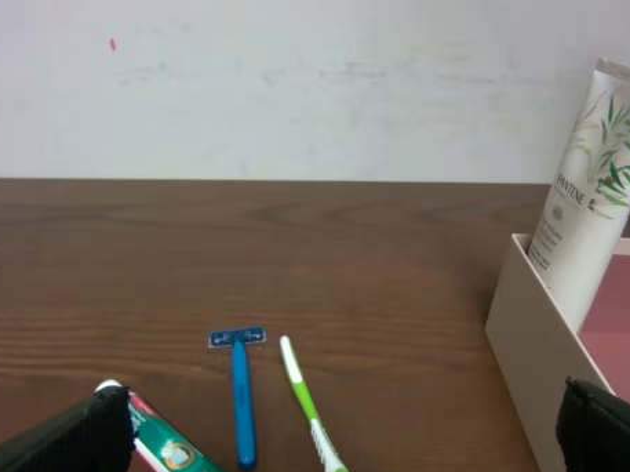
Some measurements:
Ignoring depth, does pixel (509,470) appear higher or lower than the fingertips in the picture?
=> Pixel (509,470) is lower in the picture.
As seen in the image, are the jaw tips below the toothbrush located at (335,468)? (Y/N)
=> N.
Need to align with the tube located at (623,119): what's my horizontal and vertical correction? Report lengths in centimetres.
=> Move 15.0 centimeters to the right and 3.1 centimeters up to align with the tube located at (623,119).
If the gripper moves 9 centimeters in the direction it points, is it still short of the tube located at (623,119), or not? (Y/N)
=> Y.
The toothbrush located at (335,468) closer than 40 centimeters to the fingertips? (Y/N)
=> Y.
